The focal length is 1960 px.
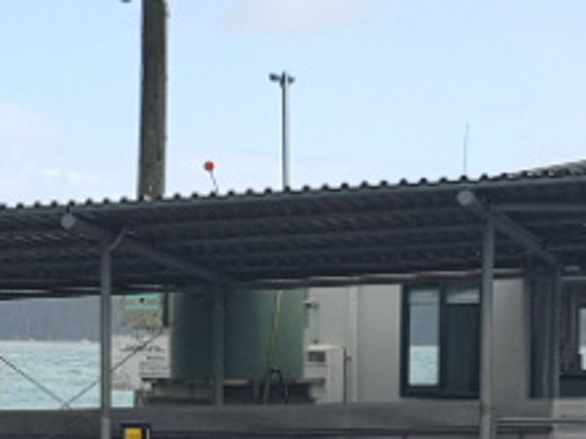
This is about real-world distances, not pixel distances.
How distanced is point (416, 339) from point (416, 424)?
4.59m

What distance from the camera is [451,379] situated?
2091 centimetres

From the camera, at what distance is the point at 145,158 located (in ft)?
75.3

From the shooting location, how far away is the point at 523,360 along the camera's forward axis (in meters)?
19.7

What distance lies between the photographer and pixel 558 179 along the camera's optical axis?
1334 centimetres

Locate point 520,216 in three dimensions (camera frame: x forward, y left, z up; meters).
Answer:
(14.86, -1.71, 0.02)

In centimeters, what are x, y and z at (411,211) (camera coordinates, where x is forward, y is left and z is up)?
(1475, -88, 6)

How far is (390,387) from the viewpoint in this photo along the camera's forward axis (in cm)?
2198

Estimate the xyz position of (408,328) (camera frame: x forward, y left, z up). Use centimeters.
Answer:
(2148, -126, -120)

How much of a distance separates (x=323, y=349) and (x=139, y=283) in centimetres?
289

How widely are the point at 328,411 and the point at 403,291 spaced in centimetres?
454

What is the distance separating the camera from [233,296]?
70.2 ft

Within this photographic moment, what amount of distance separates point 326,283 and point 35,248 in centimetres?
395

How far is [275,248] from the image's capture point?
17241 millimetres

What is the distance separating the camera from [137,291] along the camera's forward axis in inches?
802

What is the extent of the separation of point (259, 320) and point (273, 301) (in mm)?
254

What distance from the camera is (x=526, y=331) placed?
19.5 meters
